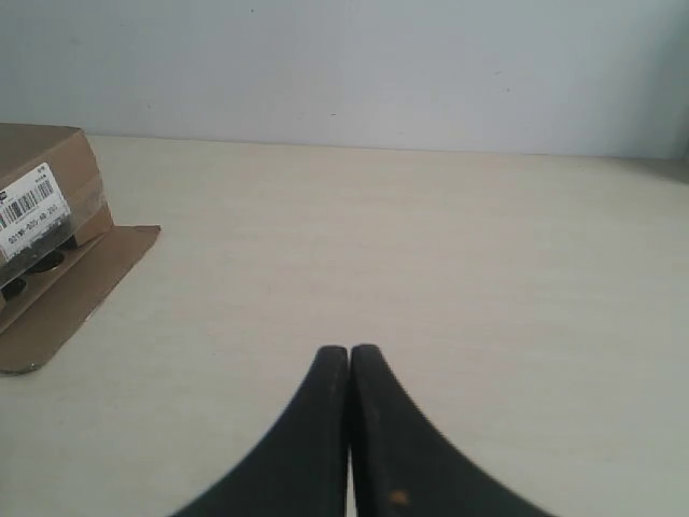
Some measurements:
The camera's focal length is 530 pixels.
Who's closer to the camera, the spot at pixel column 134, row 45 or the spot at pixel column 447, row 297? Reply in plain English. The spot at pixel column 447, row 297 is nearer.
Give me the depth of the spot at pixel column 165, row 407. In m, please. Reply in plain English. Depth: 0.341 meters.
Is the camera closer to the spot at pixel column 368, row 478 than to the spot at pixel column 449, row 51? Yes
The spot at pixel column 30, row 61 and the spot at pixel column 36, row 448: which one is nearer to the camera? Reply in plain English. The spot at pixel column 36, row 448, by the look of it.
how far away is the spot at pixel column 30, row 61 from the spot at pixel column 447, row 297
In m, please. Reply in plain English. The distance is about 0.595 meters.
